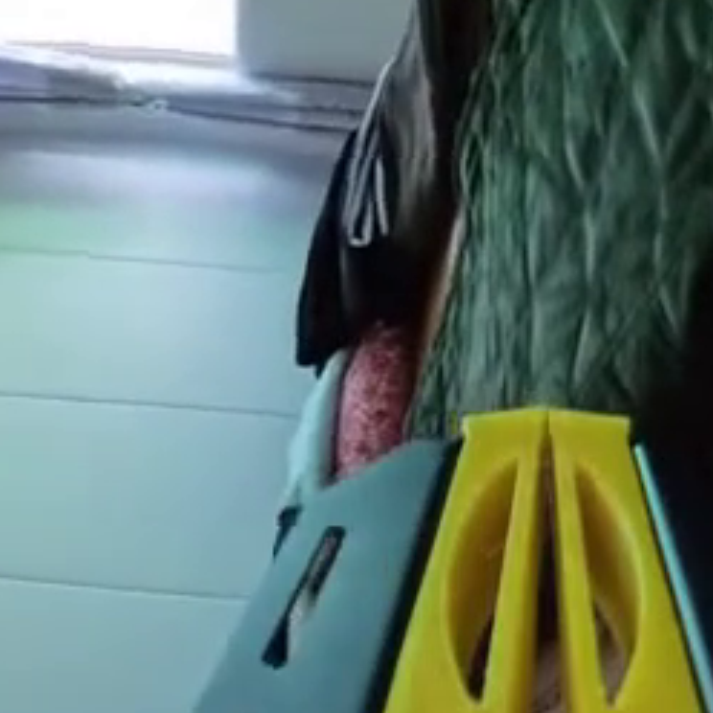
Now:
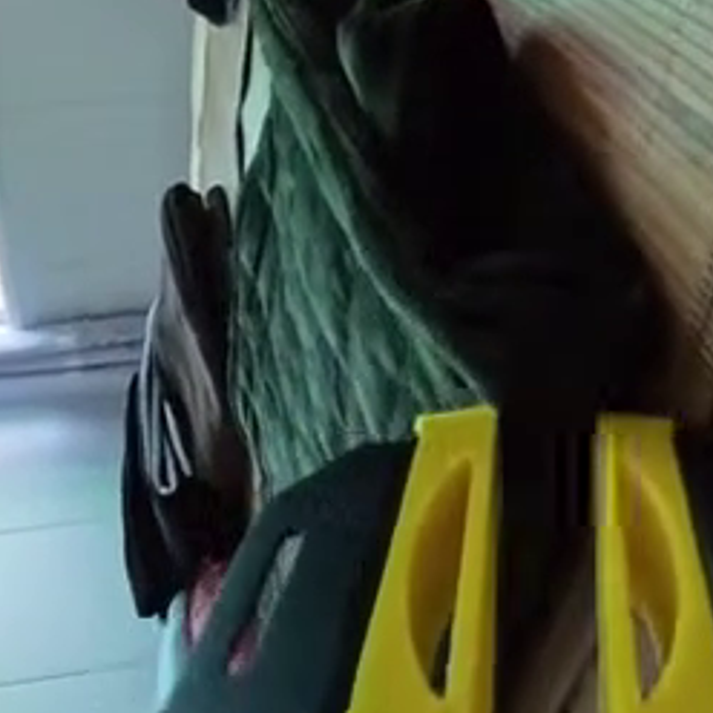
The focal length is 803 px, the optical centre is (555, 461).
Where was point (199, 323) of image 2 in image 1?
[437, 78]
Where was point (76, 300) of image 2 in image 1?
[307, 60]
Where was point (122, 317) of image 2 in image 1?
[349, 86]
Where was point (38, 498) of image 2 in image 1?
[228, 239]
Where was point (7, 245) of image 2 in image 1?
out of view
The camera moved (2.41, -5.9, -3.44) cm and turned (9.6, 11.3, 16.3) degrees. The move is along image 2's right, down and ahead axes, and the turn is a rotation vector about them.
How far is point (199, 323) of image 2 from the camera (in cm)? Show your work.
In image 1: (437, 78)
Lens distortion: too large to triangulate
Estimated depth: about 98.4 cm
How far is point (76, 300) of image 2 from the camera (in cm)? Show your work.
In image 1: (307, 60)
Lens distortion: too large to triangulate
Estimated depth: about 275.1 cm
